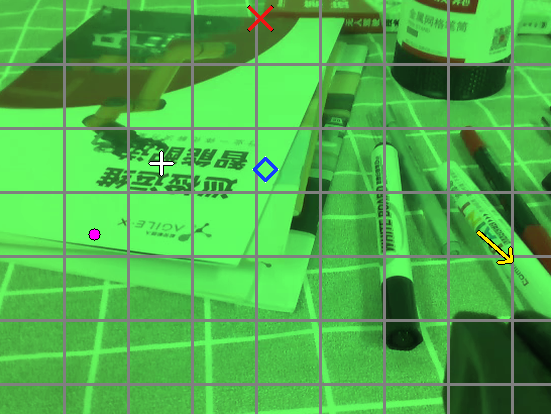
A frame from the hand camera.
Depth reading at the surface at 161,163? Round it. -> 0.35 m
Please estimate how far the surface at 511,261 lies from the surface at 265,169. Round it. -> 0.13 m
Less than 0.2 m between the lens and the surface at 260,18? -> nope
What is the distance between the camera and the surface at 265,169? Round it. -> 0.34 m
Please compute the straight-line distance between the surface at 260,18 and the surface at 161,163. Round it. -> 0.22 m
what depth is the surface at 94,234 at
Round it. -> 0.30 m
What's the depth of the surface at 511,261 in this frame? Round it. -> 0.29 m
